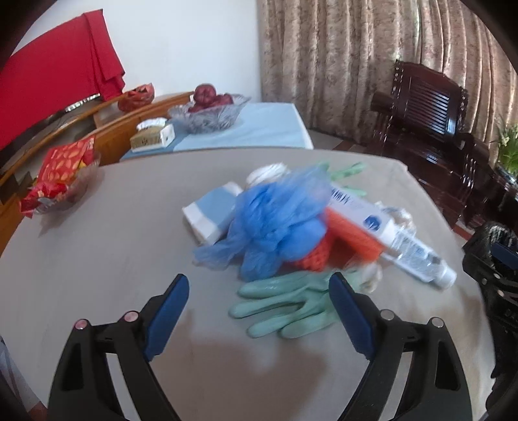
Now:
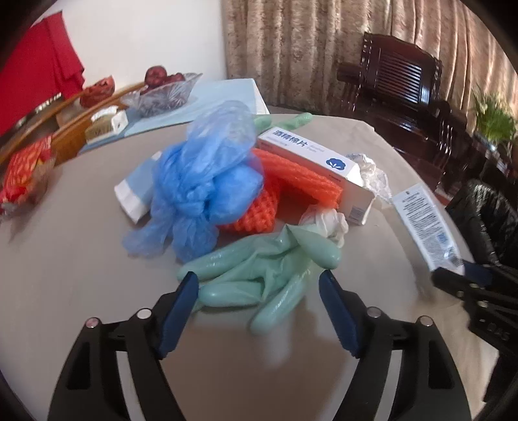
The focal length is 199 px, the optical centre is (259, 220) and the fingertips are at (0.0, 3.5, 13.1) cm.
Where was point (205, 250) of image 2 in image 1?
[267, 275]
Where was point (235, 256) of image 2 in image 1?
[289, 285]
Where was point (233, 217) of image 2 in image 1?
[298, 257]
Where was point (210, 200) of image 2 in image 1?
[283, 241]
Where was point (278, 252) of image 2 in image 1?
[323, 289]
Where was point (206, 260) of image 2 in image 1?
[265, 283]
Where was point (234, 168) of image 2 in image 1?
[308, 221]
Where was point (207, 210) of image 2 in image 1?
[278, 248]
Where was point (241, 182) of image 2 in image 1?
[311, 232]
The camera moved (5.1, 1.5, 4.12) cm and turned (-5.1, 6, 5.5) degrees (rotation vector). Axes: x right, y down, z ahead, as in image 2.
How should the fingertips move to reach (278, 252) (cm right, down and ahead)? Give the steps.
Same point in image 1: (323, 289)
Lens distortion: too large to triangulate
Depth by eye ≈ 13.9 cm
Right of the camera = (x - centre x) * depth / focal length = (278 - 259) * 13.9 / 199 = 1.3 cm
Down from the camera = (y - centre y) * depth / focal length = (252 - 220) * 13.9 / 199 = 2.2 cm
Offset = (right, down, depth) - fingertips = (1.3, 2.2, 13.9) - (0.0, 3.5, 13.1) = (1.3, -1.3, 0.8) cm
Would the fingertips close on that exact spot? maybe
